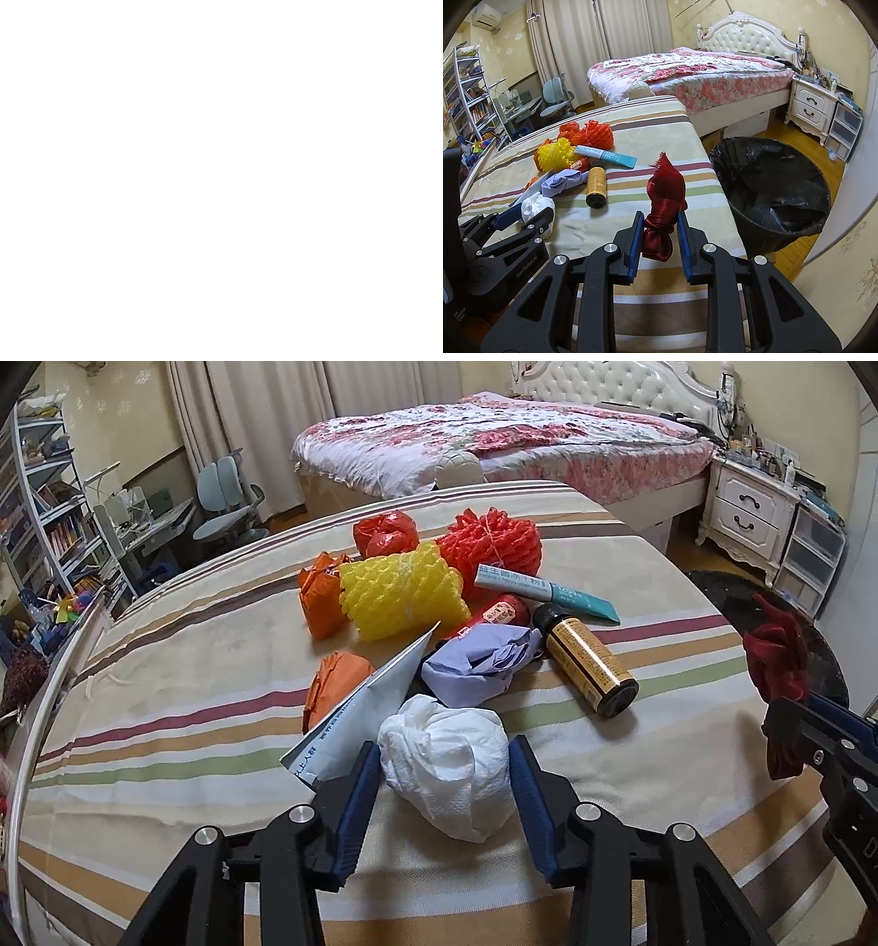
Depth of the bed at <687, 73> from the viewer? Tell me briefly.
Somewhere near 71.2 centimetres.
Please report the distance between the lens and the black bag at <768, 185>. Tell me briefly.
35.4 centimetres, roughly.
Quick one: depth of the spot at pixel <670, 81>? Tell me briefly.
67.8 centimetres.
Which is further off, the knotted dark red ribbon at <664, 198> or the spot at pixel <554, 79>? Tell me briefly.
The spot at pixel <554, 79> sits farther back.
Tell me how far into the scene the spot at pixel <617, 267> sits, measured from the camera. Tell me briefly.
The camera is 6.7 centimetres from the spot at pixel <617, 267>.
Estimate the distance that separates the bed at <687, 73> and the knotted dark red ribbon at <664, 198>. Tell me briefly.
It's about 80.1 centimetres.
